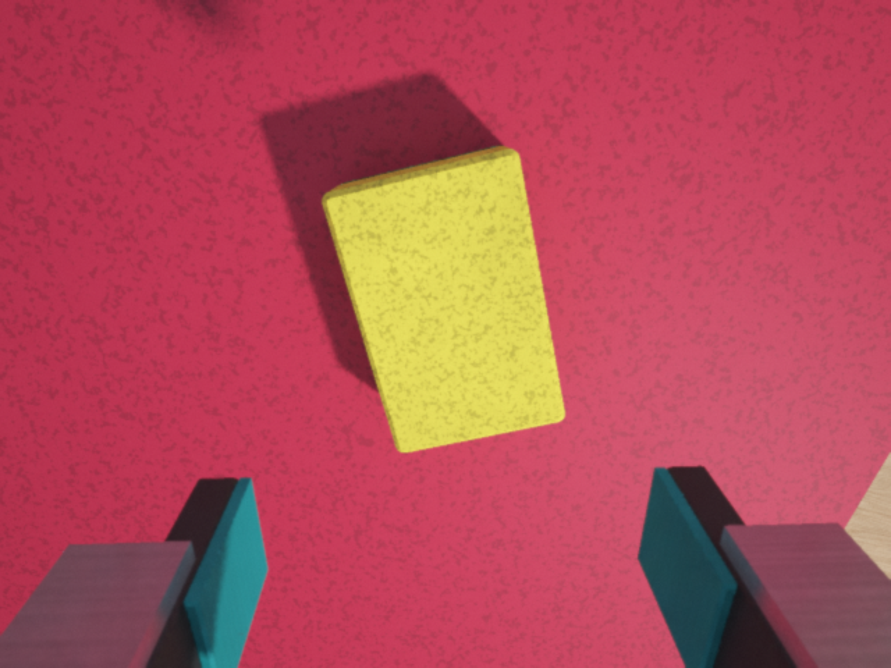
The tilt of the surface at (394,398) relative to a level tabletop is 1°.
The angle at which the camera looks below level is 69°.
